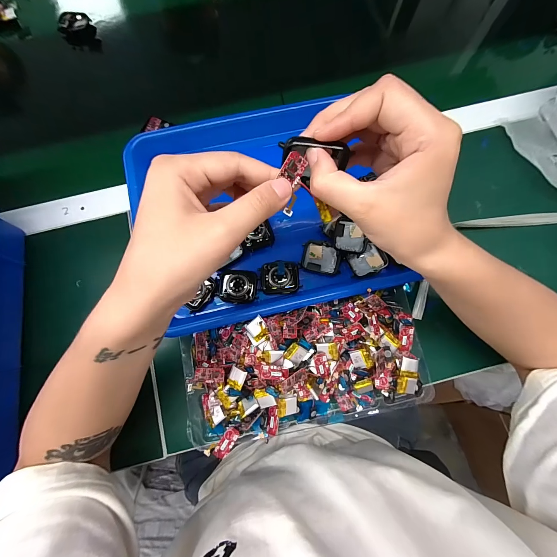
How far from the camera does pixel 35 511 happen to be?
184mm

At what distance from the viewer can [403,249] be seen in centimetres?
17.8

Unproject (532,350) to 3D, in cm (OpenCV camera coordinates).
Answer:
(21.7, 6.2, 22.9)

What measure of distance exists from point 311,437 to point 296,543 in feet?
0.719

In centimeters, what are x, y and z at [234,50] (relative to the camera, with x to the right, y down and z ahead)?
(-13.9, -72.8, 85.9)

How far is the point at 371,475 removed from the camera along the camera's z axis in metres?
0.240

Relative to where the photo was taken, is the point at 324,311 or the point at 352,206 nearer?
the point at 352,206

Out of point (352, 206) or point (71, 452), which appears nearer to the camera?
point (352, 206)

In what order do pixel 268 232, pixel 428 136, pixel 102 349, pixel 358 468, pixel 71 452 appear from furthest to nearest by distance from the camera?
pixel 268 232
pixel 358 468
pixel 71 452
pixel 102 349
pixel 428 136

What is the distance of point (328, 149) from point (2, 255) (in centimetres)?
36.4

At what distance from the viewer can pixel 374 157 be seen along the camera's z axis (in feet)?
0.643

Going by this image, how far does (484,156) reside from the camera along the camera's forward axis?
0.346 meters

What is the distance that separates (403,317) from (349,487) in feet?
0.562

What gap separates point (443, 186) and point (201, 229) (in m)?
0.139

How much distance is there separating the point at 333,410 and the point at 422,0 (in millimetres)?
1954

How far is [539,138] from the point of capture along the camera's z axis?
13.66 inches

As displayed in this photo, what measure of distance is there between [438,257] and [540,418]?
0.549ft

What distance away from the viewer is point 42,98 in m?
1.109

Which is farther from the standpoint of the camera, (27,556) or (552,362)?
(552,362)

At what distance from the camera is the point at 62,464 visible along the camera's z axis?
0.212 metres

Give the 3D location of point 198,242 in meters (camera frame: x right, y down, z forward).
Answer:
(-0.040, -0.018, 0.133)

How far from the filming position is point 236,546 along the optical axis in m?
0.191

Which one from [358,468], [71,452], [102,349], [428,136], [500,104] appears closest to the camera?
[428,136]
